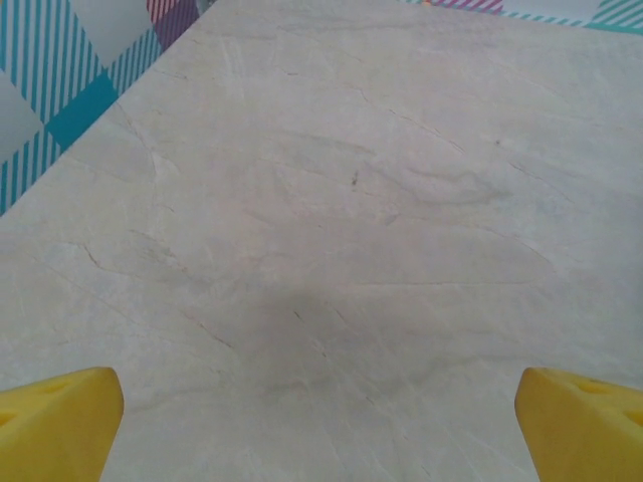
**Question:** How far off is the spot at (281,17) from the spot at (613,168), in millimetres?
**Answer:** about 333 mm

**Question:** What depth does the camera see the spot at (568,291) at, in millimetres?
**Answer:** about 227 mm

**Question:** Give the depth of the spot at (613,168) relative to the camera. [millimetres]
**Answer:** about 277 mm

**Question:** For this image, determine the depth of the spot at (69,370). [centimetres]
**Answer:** about 21.2 cm

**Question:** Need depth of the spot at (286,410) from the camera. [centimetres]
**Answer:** about 19.7 cm

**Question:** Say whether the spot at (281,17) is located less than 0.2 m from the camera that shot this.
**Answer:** no

